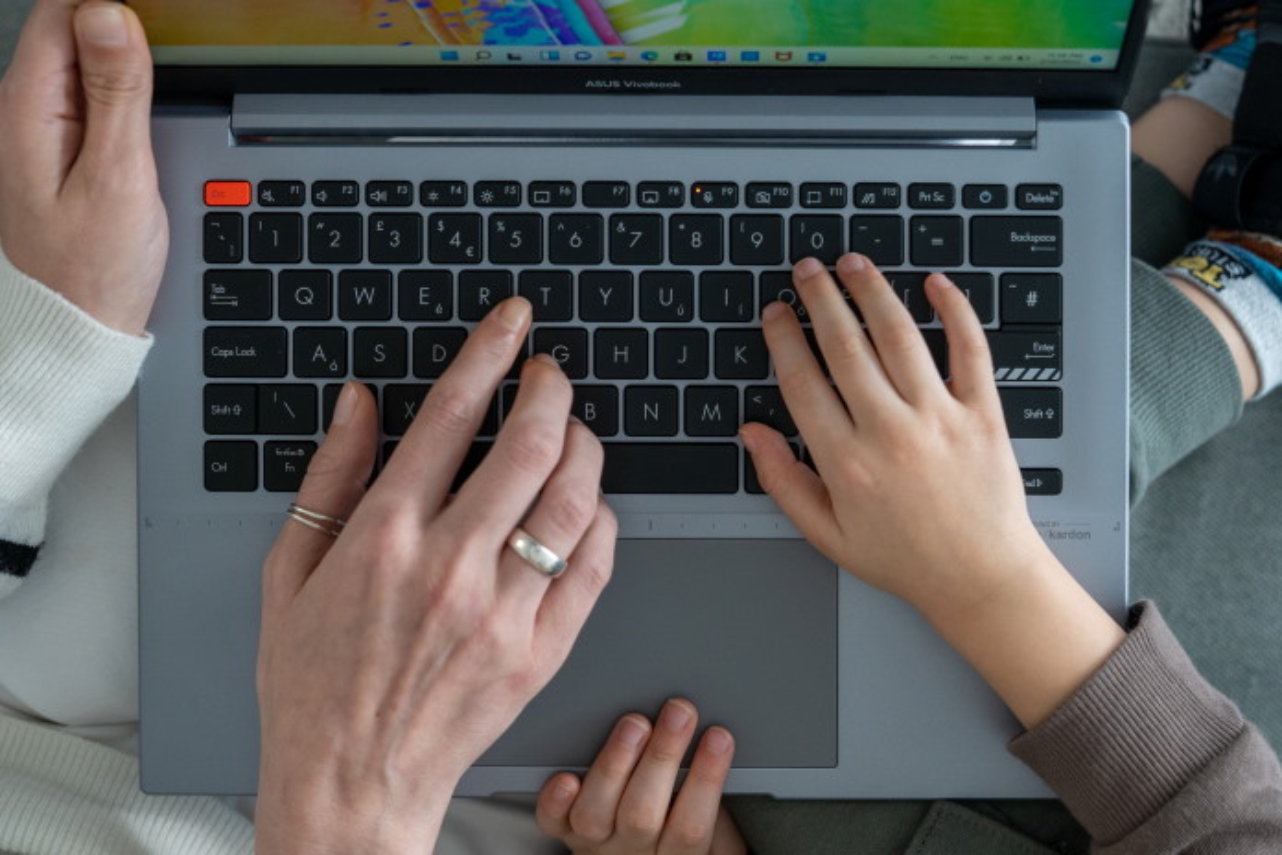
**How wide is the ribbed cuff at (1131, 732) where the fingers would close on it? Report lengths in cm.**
Best guess: 6.0 centimetres.

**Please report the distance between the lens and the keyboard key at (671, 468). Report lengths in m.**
Roughly 0.566 metres from the viewpoint.

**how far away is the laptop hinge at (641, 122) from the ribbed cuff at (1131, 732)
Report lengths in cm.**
24.8 centimetres

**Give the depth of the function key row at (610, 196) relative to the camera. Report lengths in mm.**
Roughly 568 millimetres.

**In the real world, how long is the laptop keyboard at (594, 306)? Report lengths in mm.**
Around 271 millimetres long.

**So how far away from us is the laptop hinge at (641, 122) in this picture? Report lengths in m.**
The depth is 0.569 metres.

